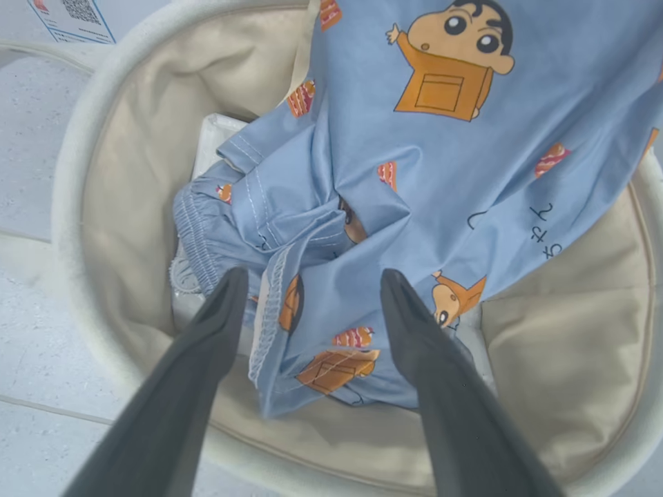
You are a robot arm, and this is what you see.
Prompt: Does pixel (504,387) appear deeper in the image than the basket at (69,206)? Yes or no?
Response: yes

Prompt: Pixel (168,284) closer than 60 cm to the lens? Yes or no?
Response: yes

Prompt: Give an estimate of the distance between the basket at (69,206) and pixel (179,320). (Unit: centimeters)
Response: 10.6 cm

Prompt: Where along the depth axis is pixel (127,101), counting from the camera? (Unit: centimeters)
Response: 17.2 cm

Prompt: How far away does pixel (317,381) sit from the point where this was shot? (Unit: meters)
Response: 0.198 m

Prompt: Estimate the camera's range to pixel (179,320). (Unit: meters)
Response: 0.231 m

